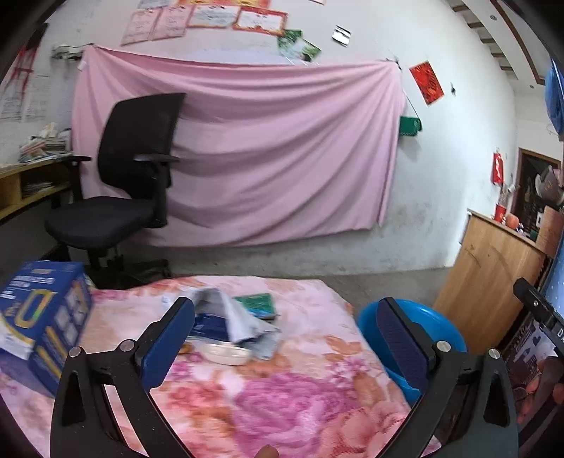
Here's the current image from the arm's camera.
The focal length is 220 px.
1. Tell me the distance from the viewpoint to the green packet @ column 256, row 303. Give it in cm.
The camera is 34.6 centimetres from the green packet @ column 256, row 303.
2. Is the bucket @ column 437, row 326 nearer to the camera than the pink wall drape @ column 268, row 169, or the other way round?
It's the bucket.
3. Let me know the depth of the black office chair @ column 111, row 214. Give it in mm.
Around 562 millimetres.
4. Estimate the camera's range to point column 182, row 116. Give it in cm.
About 84.4 centimetres.
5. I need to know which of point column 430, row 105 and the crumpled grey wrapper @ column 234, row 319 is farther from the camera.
That's point column 430, row 105.
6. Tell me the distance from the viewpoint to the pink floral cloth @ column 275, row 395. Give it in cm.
Estimated at 18.4 centimetres.
